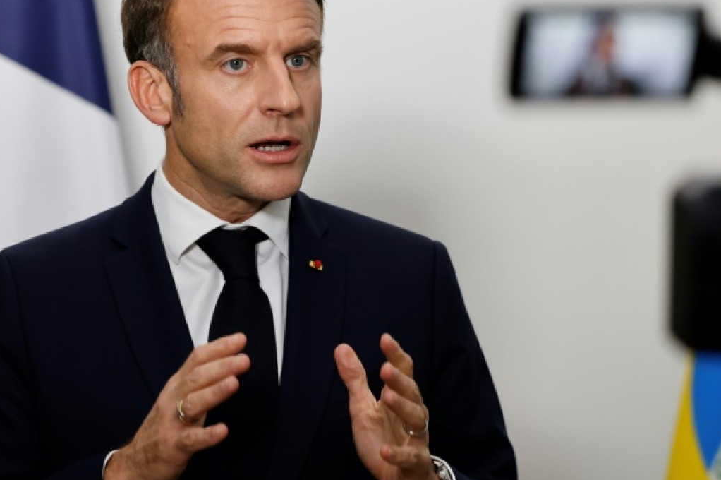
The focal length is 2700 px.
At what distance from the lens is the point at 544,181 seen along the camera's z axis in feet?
19.6

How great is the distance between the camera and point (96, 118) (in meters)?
5.68

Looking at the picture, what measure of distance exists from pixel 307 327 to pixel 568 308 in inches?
82.2

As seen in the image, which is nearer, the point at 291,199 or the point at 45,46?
the point at 291,199

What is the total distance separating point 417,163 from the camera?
5.87m

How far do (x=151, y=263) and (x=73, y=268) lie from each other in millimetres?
147

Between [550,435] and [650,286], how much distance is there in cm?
40

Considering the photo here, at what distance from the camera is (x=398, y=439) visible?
350cm

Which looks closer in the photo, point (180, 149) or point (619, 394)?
point (180, 149)

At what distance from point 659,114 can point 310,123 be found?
2.01 metres

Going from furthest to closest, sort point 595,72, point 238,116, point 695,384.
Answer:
1. point 695,384
2. point 238,116
3. point 595,72

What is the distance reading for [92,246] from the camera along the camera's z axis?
13.8 ft

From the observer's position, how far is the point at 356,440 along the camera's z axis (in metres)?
3.55

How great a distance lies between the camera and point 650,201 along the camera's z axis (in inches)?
236

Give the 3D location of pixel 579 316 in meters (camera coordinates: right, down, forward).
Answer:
(0.49, 0.17, 6.03)

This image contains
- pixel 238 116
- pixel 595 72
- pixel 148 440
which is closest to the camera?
pixel 595 72

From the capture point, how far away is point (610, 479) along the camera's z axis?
240 inches

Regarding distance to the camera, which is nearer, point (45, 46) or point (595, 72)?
point (595, 72)

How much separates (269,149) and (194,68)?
197 mm

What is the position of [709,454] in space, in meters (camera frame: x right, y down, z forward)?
(0.70, 0.43, 5.39)

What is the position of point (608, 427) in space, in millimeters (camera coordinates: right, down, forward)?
(556, 420, 6061)

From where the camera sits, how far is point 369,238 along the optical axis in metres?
4.41

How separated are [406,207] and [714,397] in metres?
0.88
